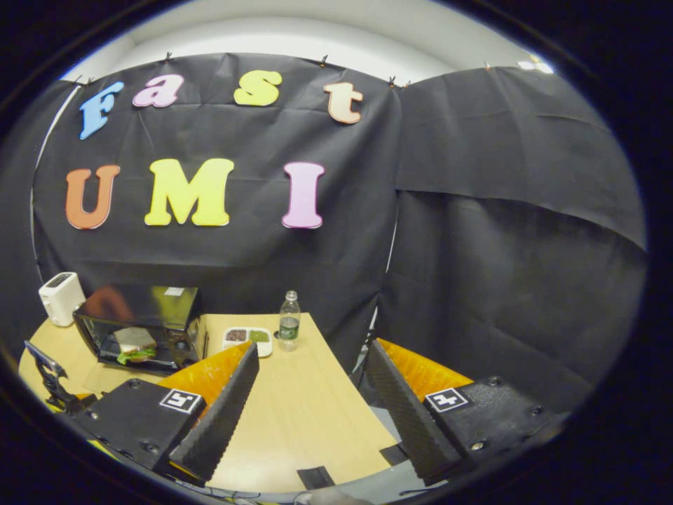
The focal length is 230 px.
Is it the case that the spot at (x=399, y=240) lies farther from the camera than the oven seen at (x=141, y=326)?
yes
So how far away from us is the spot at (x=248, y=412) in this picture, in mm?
349
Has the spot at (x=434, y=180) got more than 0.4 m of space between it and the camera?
yes
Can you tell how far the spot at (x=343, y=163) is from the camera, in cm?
87.3
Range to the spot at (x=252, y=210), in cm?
80.3
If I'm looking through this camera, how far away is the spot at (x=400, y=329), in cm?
94.0
